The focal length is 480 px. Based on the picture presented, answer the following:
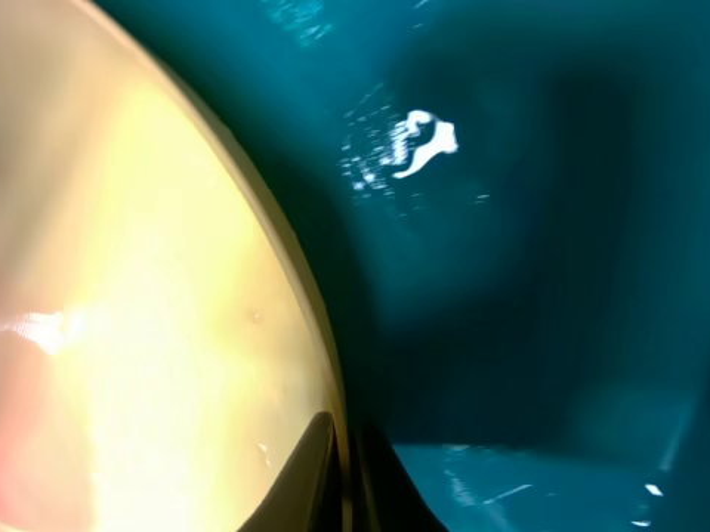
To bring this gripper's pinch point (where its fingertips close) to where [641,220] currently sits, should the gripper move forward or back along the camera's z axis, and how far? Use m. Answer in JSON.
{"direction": "back", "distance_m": 0.019}

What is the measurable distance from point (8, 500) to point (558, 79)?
0.580 feet

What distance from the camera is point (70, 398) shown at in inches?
4.79

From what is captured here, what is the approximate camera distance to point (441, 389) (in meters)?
0.094

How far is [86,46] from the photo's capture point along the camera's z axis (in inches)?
3.78

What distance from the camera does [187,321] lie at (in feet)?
0.345

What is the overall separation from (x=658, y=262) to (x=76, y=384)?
131mm

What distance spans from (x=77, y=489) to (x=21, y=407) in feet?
0.090

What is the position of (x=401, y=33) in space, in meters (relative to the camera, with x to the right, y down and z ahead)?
(0.008, -0.038, 0.078)

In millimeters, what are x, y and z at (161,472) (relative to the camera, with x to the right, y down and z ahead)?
(-48, 51, 118)

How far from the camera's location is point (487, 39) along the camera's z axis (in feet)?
0.245

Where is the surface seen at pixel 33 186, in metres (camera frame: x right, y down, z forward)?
(-0.075, -0.018, 0.109)

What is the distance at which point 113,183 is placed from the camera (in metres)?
0.102

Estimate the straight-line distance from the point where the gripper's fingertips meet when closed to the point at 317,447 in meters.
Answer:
0.019

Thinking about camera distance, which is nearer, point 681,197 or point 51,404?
point 681,197

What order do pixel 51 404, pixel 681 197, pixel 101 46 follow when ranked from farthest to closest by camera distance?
pixel 51 404, pixel 101 46, pixel 681 197

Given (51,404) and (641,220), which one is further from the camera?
(51,404)

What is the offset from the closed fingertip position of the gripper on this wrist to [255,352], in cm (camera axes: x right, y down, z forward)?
(-1.9, -1.6, 0.7)

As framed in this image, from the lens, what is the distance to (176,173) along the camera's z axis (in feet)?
0.316

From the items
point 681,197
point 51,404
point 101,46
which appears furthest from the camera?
point 51,404

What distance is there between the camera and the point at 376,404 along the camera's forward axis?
3.92 inches

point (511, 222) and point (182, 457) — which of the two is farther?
point (182, 457)

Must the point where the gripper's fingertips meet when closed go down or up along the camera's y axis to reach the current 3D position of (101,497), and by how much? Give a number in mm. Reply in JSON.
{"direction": "down", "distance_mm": 28}

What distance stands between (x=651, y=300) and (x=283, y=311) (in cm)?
6.6

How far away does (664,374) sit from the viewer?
0.268 ft

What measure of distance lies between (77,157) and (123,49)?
0.085ft

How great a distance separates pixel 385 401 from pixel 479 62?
65 mm
